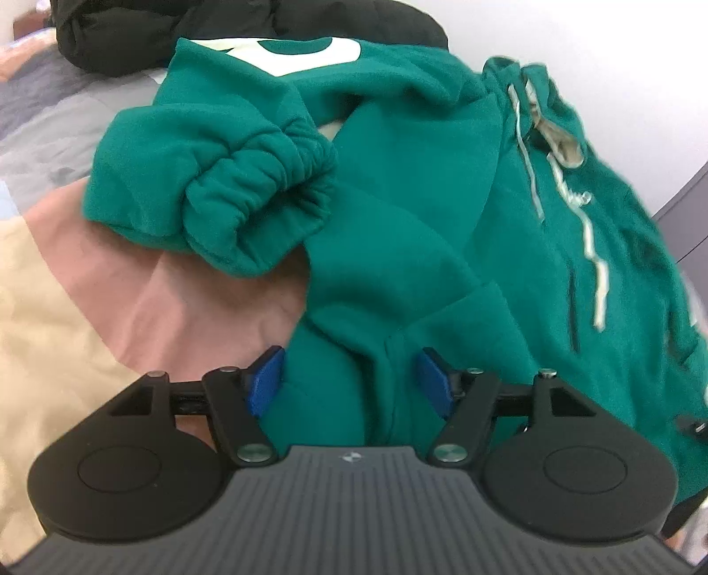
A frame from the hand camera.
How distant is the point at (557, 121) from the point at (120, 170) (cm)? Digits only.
55.2
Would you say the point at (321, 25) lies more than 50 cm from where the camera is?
no
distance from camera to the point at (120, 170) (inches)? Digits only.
4.6
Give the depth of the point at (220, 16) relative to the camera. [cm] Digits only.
23.1
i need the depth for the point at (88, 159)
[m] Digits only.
0.166
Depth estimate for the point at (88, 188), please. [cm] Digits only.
12.2
